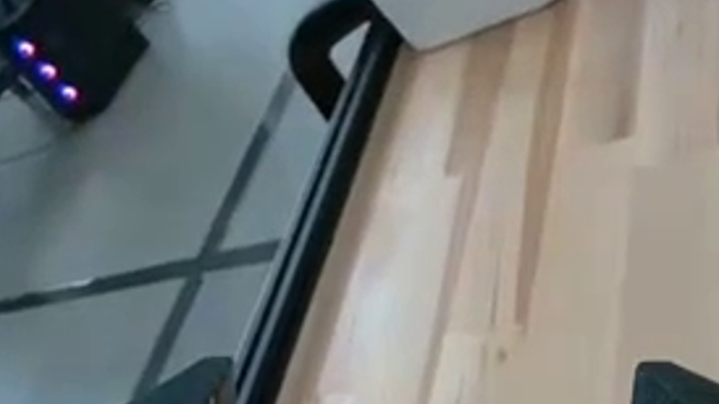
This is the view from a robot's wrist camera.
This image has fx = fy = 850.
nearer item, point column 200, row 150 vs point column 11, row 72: point column 200, row 150
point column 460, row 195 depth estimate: 0.483 m
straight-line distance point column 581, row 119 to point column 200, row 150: 2.436 m
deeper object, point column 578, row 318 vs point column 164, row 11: point column 164, row 11
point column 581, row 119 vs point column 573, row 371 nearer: point column 573, row 371
